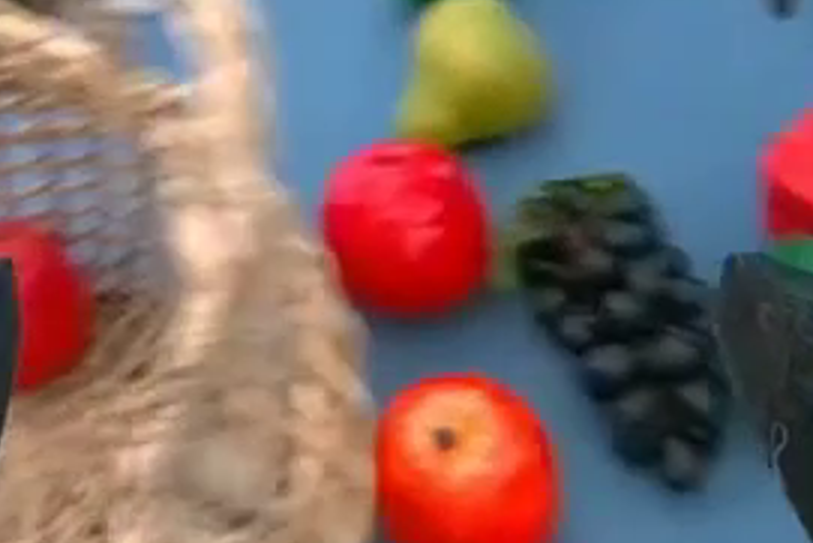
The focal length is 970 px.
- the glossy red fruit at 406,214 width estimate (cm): 7.8
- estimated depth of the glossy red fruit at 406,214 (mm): 439
